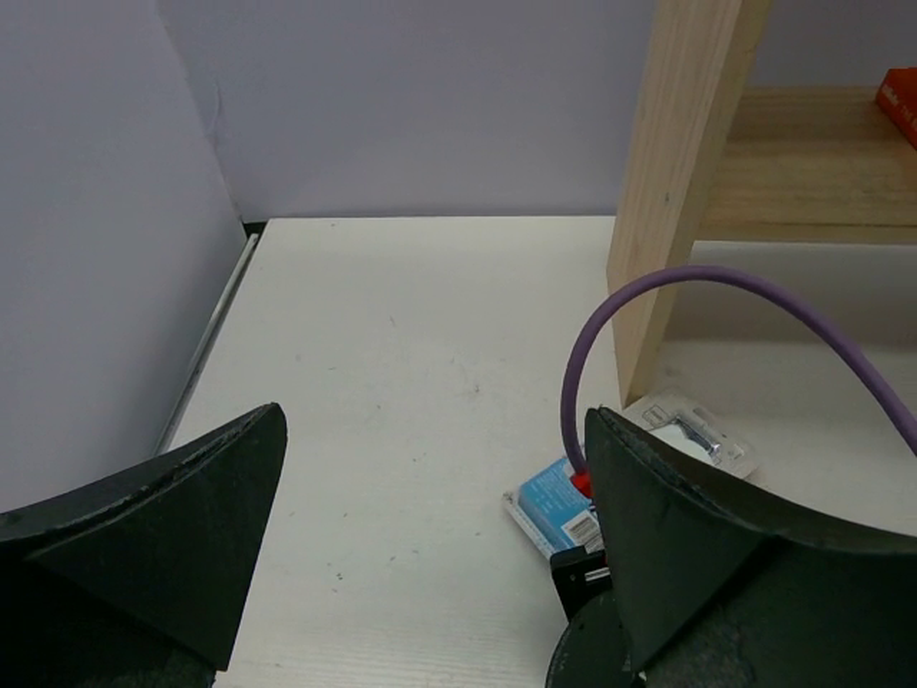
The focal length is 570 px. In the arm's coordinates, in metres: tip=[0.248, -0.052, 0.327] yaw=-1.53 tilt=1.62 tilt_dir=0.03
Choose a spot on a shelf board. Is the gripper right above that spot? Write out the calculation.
Shelf board: at (817, 165)
Where the gripper would land: (469, 684)
Offset right in the image ≈ 0.259 m
Offset up in the image ≈ 0.285 m
Image right, in the arm's axes = (cos(yaw), sin(yaw)) = (cos(-1.53), sin(-1.53)) = (0.041, -0.999)
Image up, in the arm's axes = (-sin(yaw), cos(yaw)) = (0.999, 0.041)
Move = offset right * image right + offset up * image up = 0.259 * (0.041, -0.999) + 0.285 * (0.999, 0.041) = (0.295, -0.247) m
Goal = tip + move = (0.248, -0.052) + (0.295, -0.247) = (0.543, -0.299) m
Distance to move = sqrt(0.295^2 + (-0.247)^2) = 0.385 m
Lined up (within 0.02 m)? 0.385 >= 0.02, so no
